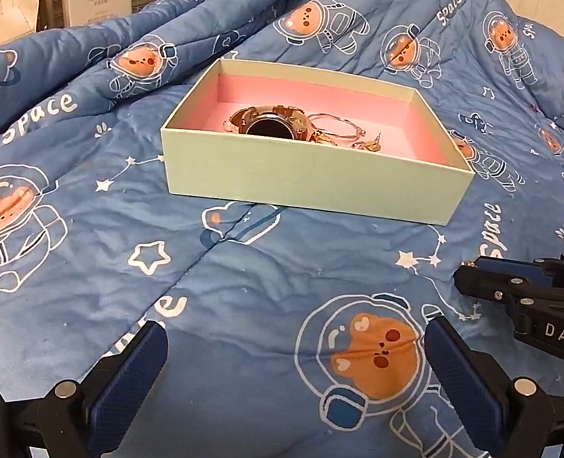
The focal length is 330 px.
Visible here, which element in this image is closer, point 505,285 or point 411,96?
point 505,285

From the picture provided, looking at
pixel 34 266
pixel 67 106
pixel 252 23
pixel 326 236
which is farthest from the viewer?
pixel 252 23

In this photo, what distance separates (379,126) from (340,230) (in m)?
0.167

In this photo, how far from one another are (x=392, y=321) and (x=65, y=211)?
20.0cm

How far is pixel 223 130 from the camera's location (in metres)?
0.269

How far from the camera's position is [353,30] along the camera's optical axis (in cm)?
34.0

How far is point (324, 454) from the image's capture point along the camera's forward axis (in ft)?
0.336

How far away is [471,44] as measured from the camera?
14.93 inches

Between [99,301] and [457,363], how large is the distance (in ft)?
0.506

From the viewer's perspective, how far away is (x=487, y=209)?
23.4 cm

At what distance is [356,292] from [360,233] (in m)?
0.046

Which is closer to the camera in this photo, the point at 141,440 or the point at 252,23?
the point at 141,440

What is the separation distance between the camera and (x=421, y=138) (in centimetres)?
26.3

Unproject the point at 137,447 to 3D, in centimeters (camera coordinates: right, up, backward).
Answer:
(-5.6, -8.2, -9.3)

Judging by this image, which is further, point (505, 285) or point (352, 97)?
point (352, 97)

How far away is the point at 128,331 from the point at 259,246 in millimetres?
85

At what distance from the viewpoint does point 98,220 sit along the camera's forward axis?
0.171 m

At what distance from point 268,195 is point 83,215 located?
4.65 inches

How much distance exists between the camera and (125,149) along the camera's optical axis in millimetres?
224

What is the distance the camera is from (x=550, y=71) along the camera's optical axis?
1.184 feet

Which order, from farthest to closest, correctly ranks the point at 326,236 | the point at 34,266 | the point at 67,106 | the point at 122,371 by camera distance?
the point at 67,106 → the point at 326,236 → the point at 34,266 → the point at 122,371

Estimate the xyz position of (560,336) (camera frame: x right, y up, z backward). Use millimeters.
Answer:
(112, -44, -89)

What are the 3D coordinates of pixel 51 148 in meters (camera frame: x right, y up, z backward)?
(-0.178, 0.061, -0.197)
